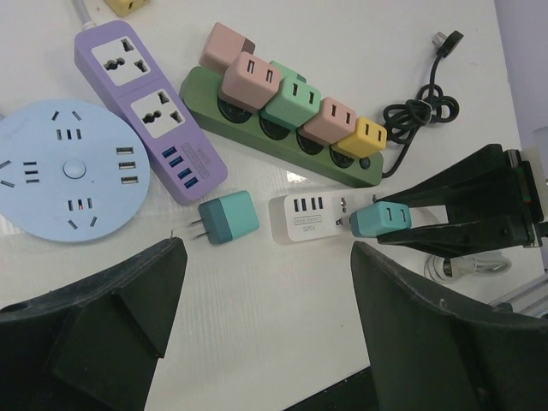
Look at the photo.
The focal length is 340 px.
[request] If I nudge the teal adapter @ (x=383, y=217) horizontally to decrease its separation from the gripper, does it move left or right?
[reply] left
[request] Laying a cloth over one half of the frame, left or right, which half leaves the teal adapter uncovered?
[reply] left
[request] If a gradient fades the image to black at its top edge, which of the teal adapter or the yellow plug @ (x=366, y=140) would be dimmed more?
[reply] the yellow plug
